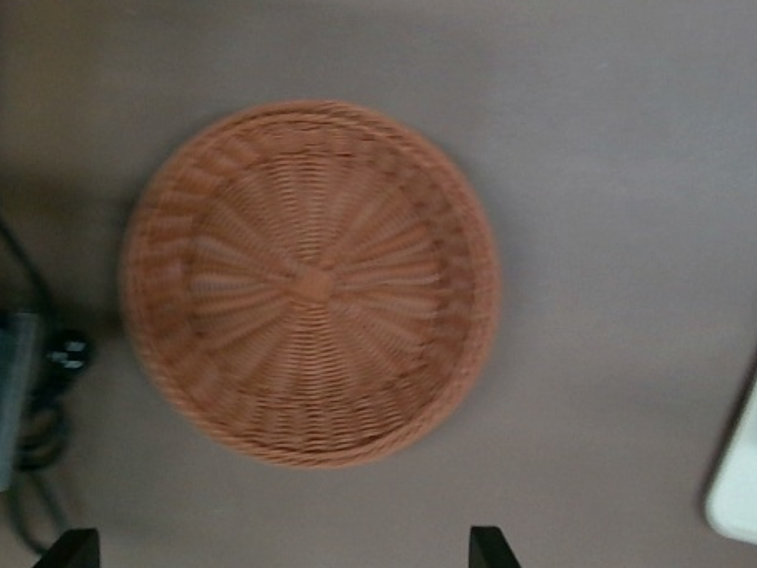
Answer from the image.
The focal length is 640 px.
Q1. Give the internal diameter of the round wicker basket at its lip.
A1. around 273mm

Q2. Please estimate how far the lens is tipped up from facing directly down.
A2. around 12 degrees

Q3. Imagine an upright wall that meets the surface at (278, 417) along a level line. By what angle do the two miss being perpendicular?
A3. around 51 degrees

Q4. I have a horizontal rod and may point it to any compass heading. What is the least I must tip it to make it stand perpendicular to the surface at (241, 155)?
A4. around 38 degrees

